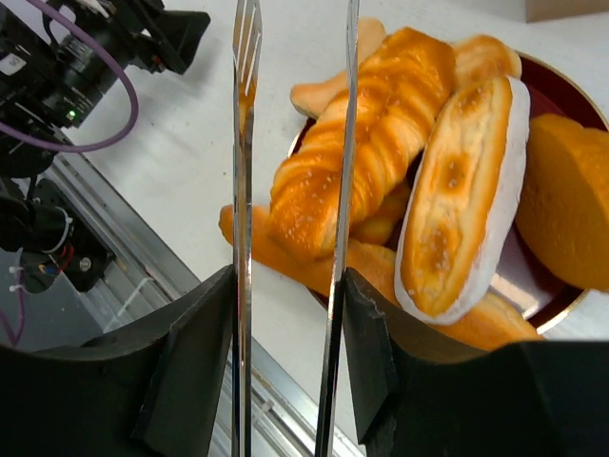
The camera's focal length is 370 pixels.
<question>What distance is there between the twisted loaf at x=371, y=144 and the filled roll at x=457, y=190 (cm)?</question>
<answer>It comes to 8.0 cm.</answer>
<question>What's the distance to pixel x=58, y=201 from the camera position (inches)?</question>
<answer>Roughly 21.4 in.</answer>
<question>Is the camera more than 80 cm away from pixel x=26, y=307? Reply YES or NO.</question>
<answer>NO.</answer>
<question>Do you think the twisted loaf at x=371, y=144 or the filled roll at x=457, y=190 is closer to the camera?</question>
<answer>It's the filled roll.</answer>
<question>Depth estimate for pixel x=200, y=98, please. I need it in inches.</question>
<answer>Roughly 19.6 in.</answer>
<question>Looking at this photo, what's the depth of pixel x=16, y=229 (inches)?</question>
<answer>17.3 in.</answer>
